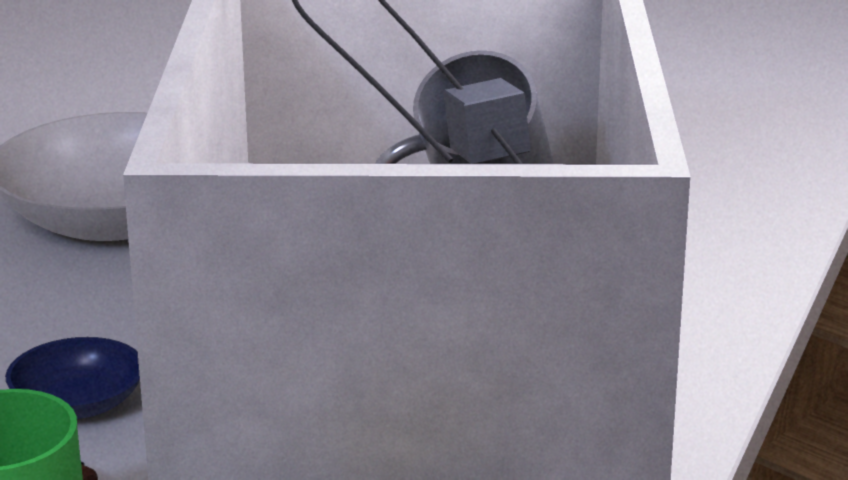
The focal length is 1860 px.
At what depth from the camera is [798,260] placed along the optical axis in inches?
49.67

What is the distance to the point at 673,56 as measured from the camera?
161.4 cm

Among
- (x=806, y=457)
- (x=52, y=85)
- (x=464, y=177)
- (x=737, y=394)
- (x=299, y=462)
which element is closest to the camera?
(x=464, y=177)

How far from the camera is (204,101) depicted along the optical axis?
103.3cm

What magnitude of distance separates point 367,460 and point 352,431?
0.02 meters

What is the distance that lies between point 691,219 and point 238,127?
338 millimetres

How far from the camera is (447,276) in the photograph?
0.88 metres

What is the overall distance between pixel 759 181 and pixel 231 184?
0.62 m

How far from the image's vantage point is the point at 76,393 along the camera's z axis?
1.10m

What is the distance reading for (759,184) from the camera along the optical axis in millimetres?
1373

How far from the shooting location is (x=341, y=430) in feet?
3.00

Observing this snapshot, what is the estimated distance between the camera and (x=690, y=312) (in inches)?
47.08

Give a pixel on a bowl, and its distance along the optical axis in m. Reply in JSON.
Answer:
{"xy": [79, 372], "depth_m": 1.120}

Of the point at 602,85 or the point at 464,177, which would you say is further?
the point at 602,85

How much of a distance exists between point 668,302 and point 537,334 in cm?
6.4

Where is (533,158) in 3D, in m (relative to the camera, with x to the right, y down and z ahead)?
(0.065, -0.048, 1.100)

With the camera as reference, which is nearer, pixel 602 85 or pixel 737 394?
pixel 737 394

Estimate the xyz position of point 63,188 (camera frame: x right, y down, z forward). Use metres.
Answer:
(-0.262, -0.037, 1.351)
